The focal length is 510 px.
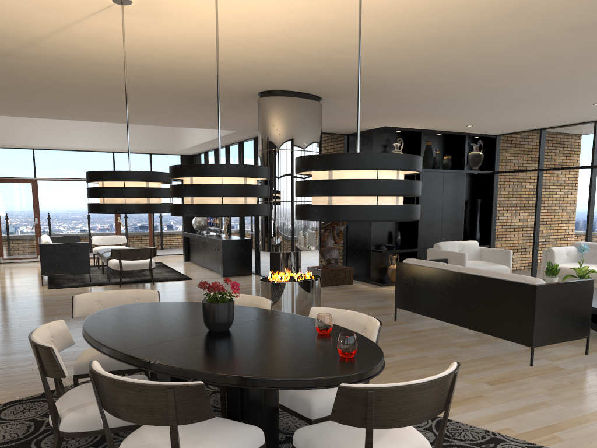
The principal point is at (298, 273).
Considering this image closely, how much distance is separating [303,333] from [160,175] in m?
1.36

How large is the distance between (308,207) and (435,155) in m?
8.04

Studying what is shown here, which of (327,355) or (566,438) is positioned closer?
(327,355)

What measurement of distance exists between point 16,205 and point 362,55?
35.4 ft

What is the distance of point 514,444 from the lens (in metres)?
3.15

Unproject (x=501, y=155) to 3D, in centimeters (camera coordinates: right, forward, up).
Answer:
(386, 980, 224)

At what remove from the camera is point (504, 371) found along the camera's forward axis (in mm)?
4565

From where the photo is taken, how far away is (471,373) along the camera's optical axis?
452cm

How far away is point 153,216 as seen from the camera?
13865 millimetres

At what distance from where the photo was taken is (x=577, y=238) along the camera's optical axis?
8.52m

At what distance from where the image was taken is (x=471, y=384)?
4232mm

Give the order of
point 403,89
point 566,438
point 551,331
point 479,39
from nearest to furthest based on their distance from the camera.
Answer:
point 566,438 → point 479,39 → point 551,331 → point 403,89

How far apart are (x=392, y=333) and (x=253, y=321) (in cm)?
308

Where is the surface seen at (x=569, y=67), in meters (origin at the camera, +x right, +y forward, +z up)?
(2.56, 4.85, 1.94)

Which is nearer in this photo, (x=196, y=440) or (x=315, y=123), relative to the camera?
(x=196, y=440)

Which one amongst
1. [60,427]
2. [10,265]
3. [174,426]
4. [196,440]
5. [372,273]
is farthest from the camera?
[10,265]

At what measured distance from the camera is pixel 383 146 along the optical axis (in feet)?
29.8

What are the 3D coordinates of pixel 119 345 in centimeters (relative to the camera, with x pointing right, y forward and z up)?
(-91, 261, -37)

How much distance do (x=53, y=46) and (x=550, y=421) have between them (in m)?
4.74

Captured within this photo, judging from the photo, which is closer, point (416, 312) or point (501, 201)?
point (416, 312)

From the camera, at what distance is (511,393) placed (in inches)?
159

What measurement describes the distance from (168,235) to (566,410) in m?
12.0

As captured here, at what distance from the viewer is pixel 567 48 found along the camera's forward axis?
4.24 metres
